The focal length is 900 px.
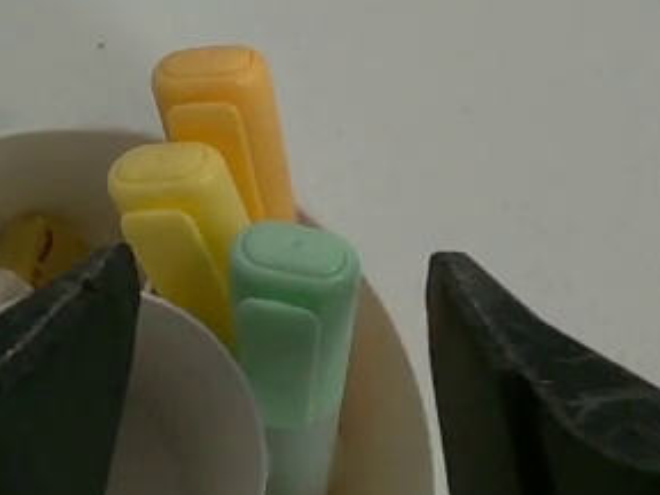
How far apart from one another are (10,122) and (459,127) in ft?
0.535

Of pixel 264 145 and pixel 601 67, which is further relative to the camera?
pixel 601 67

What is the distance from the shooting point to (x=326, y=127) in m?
0.326

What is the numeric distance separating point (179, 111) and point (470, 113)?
0.637 feet

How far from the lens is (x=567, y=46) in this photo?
37.1cm

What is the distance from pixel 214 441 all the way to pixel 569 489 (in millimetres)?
120

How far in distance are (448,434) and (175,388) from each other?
0.237 ft

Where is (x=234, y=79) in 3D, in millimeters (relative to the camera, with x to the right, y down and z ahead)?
(-18, -33, 172)

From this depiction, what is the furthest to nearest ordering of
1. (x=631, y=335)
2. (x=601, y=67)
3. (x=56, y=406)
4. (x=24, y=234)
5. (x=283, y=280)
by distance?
(x=601, y=67), (x=631, y=335), (x=24, y=234), (x=283, y=280), (x=56, y=406)

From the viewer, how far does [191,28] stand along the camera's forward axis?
0.322 meters

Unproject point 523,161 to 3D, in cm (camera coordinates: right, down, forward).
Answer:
(7.4, -3.3, 34.6)

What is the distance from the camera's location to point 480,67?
0.354m

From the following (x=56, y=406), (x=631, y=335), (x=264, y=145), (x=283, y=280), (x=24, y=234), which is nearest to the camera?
(x=56, y=406)

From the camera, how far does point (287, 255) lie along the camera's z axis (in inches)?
6.23

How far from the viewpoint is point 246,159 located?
0.584 ft

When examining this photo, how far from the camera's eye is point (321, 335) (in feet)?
0.529

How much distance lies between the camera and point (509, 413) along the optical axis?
92 mm

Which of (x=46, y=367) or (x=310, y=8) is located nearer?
(x=46, y=367)

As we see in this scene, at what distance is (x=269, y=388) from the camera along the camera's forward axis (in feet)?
0.565

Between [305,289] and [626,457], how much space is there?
0.095m

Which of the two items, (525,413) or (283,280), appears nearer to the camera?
(525,413)

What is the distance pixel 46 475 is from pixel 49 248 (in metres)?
0.124

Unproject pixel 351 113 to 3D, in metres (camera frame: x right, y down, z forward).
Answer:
(0.008, -0.050, 0.331)
